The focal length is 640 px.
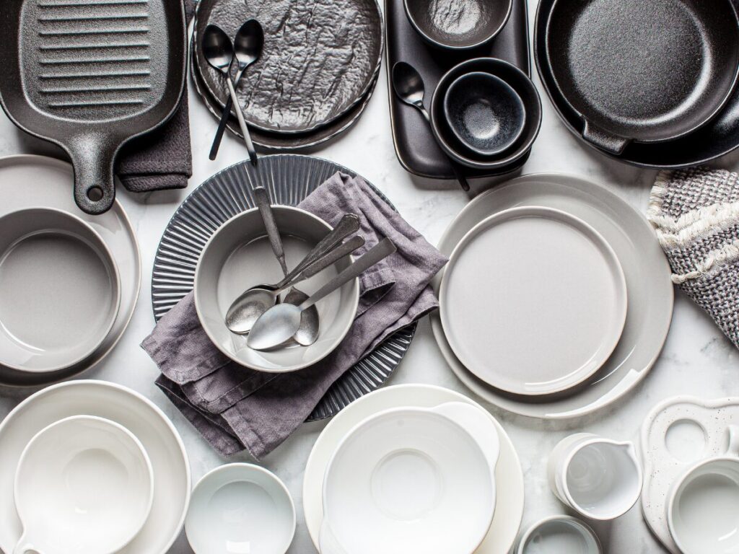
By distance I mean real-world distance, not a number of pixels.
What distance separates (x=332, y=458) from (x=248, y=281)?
0.82 ft

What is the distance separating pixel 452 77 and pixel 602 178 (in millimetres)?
257

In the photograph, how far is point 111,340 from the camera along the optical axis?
835 mm

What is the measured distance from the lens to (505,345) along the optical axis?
0.85 m

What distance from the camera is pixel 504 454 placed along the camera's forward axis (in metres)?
0.79

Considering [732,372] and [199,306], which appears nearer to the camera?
[199,306]

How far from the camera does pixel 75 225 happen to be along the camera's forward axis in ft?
2.61

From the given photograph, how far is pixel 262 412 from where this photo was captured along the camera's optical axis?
0.80 m

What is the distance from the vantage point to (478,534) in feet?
2.41

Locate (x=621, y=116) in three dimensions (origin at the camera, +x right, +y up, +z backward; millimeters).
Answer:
(350, 223, -884)

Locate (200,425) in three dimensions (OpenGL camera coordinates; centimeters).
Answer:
(-21, -19, -81)

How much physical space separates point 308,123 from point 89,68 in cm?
30

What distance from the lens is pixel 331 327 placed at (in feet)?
2.62

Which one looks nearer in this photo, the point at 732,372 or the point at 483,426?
the point at 483,426

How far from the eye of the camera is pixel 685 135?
2.73 feet

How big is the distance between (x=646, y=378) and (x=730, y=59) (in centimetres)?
45

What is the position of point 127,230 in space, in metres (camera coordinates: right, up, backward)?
(-0.32, 0.06, -0.83)

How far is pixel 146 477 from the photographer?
769 mm

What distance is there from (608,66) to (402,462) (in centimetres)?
61

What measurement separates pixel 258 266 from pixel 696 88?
653mm
